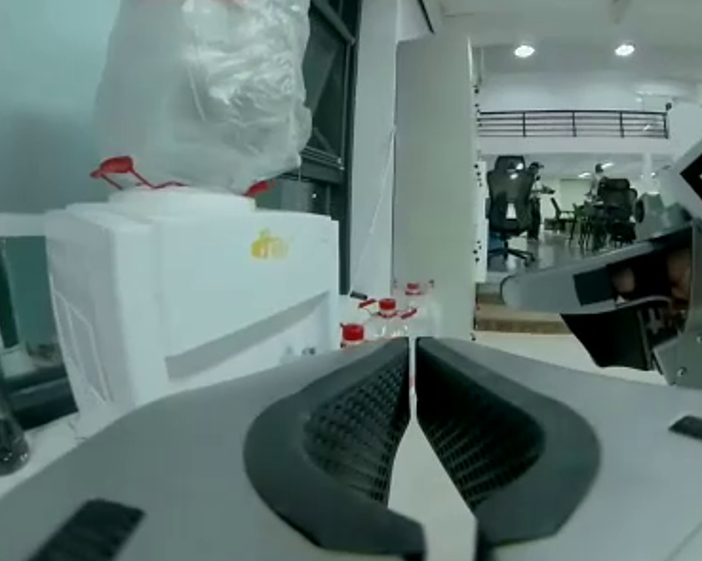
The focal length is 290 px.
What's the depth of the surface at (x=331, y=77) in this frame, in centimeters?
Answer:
146.1 centimeters
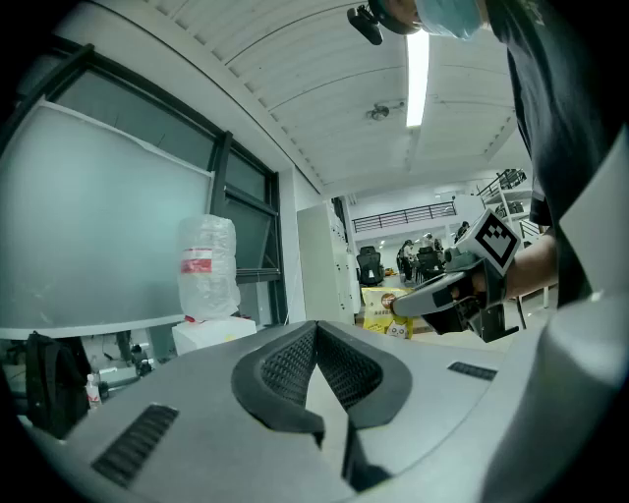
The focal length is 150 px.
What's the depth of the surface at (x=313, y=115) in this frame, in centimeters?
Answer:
155.2 centimeters
